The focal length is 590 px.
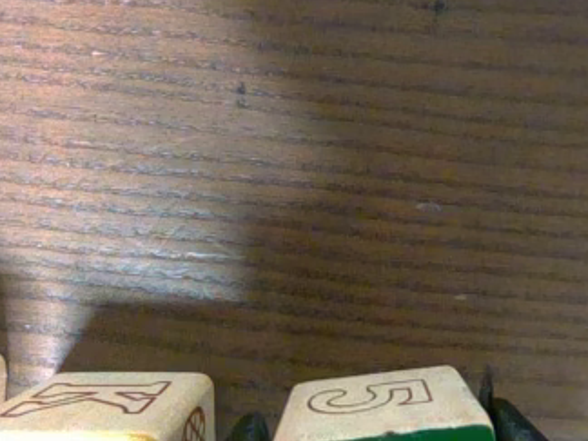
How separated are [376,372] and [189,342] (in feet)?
0.112

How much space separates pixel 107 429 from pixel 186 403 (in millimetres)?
15

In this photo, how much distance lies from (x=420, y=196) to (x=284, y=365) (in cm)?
3.9

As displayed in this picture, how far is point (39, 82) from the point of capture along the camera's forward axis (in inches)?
4.37

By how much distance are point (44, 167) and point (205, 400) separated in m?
0.050

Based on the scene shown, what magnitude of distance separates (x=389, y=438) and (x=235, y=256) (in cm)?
4.6

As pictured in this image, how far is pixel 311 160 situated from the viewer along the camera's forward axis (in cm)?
10.6

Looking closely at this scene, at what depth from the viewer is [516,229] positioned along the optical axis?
0.103m

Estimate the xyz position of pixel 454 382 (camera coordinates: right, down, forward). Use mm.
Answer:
(26, 26, 92)

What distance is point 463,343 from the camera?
10.4cm

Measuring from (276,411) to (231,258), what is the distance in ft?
0.095

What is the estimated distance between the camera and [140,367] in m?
0.110

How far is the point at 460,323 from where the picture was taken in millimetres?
104

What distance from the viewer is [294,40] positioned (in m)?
0.107

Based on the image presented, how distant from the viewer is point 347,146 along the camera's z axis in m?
0.106

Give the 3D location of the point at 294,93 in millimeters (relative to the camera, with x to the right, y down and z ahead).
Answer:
(1, -22, 107)

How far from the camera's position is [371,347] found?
105mm

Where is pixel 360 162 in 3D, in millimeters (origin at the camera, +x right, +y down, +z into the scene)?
(12, -10, 105)
